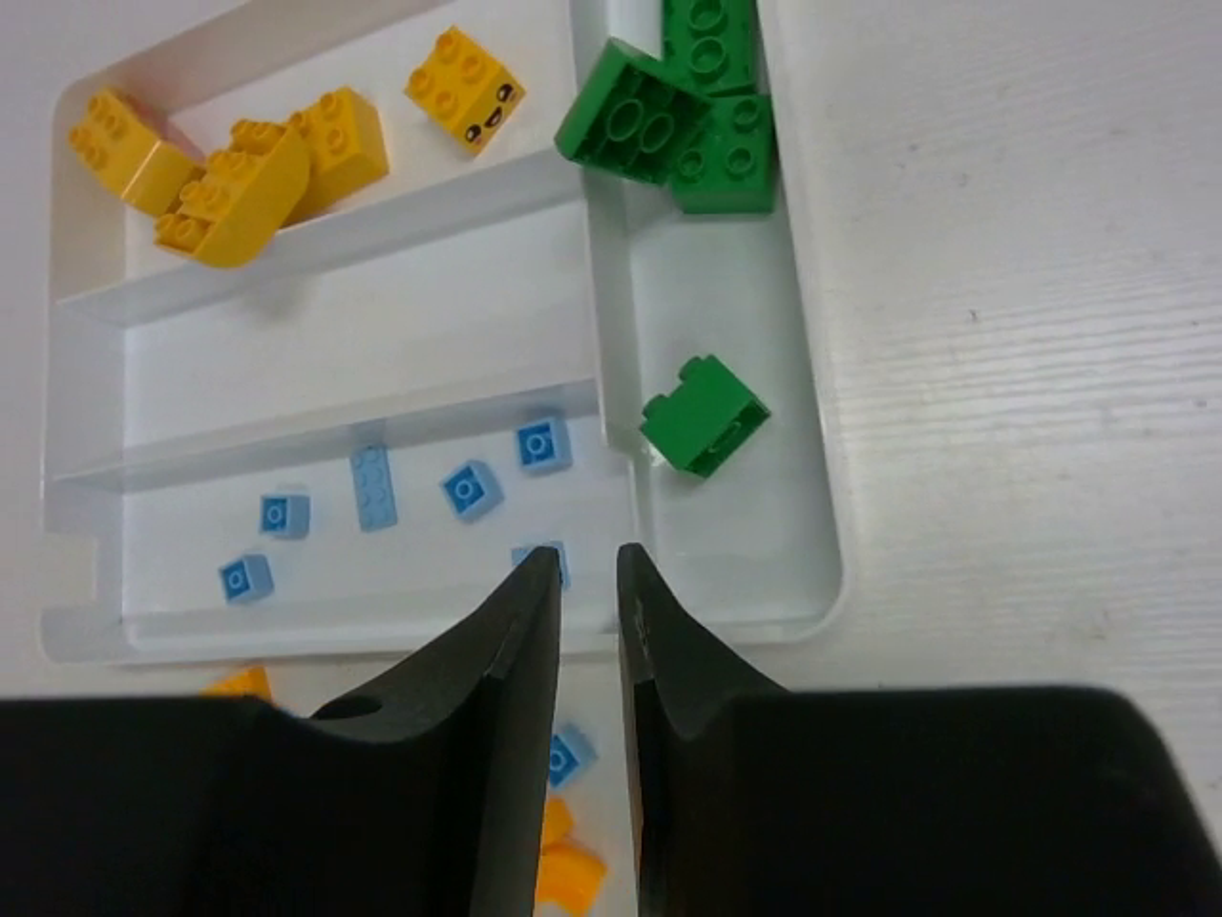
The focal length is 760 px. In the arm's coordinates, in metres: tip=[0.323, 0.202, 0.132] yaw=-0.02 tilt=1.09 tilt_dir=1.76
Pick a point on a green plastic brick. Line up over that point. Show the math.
Green plastic brick: at (707, 419)
Spot straight below the gripper: (721, 574)
Error right in the picture ≈ 0.006 m
Error up in the picture ≈ 0.043 m
Picture right, in the arm's axes = (cos(yaw), sin(yaw)) = (cos(-0.02), sin(-0.02)) = (1.000, -0.020)
Picture up, in the arm's axes = (-sin(yaw), cos(yaw)) = (0.020, 1.000)
Move = error right × picture right + error up × picture up = 0.006 × (1.000, -0.020) + 0.043 × (0.020, 1.000) = (0.007, 0.043) m
Goal = tip + move = (0.323, 0.202) + (0.007, 0.043) = (0.330, 0.245) m
Length of the move = √(0.007² + 0.043²) = 0.044 m
Lined up to begin with (within 0.02 m)? 0.044 ≥ 0.02, so no
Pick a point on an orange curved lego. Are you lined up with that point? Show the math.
Orange curved lego: at (569, 870)
Spot straight below the gripper: (721, 574)
Error right in the picture ≈ -0.055 m
Error up in the picture ≈ -0.096 m
Picture right, in the arm's axes = (cos(yaw), sin(yaw)) = (cos(-0.02), sin(-0.02)) = (1.000, -0.020)
Picture up, in the arm's axes = (-sin(yaw), cos(yaw)) = (0.020, 1.000)
Move = error right × picture right + error up × picture up = -0.055 × (1.000, -0.020) + (-0.096) × (0.020, 1.000) = (-0.057, -0.095) m
Goal = tip + move = (0.323, 0.202) + (-0.057, -0.095) = (0.266, 0.107) m
Length of the move = √((-0.057)² + (-0.095)²) = 0.111 m
Lined up (within 0.02 m)? 0.111 ≥ 0.02, so no
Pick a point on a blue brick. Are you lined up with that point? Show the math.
Blue brick: at (371, 469)
Spot straight below the gripper: (721, 574)
Error right in the picture ≈ -0.136 m
Error up in the picture ≈ 0.043 m
Picture right, in the arm's axes = (cos(yaw), sin(yaw)) = (cos(-0.02), sin(-0.02)) = (1.000, -0.020)
Picture up, in the arm's axes = (-sin(yaw), cos(yaw)) = (0.020, 1.000)
Move = error right × picture right + error up × picture up = -0.136 × (1.000, -0.020) + 0.043 × (0.020, 1.000) = (-0.135, 0.046) m
Goal = tip + move = (0.323, 0.202) + (-0.135, 0.046) = (0.188, 0.248) m
Length of the move = √((-0.135)² + 0.046²) = 0.143 m
Lined up (within 0.02 m)? 0.143 ≥ 0.02, so no
